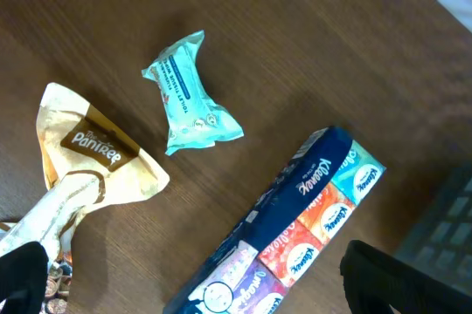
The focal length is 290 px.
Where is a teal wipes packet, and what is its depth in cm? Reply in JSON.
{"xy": [202, 125], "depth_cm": 28.4}
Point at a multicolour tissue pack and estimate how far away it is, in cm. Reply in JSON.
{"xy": [267, 253], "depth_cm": 26.7}
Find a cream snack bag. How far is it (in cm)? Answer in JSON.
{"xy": [103, 174], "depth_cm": 27.1}
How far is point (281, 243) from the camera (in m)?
0.271
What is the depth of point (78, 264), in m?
0.299
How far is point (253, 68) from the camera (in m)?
0.349
